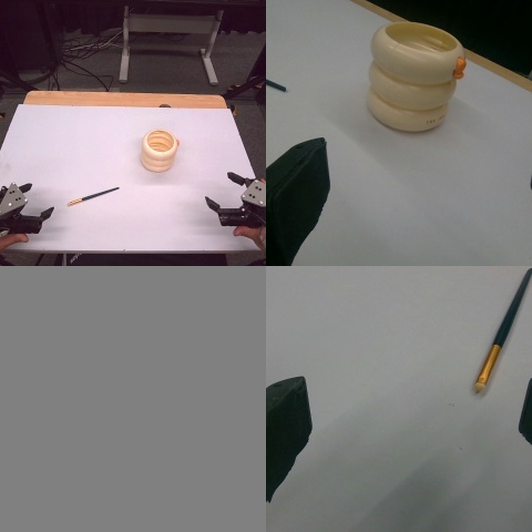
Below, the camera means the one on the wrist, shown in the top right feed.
<question>I'd like to know the width of the pot near x=414, y=75. Use centimeters. Number only.</question>
<answer>9.6</answer>
<question>Distance of the pot near x=414, y=75 from the lens? Use centimeters. Number only.</question>
<answer>23.5</answer>
